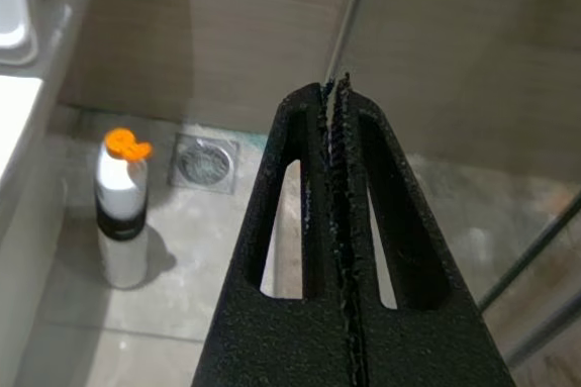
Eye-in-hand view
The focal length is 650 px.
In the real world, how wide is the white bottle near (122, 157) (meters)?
0.054
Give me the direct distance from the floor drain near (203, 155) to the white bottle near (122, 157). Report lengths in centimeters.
34.4
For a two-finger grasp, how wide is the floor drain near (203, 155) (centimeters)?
9.3
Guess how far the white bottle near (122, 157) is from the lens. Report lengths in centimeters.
67.1
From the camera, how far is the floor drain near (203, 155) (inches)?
39.8
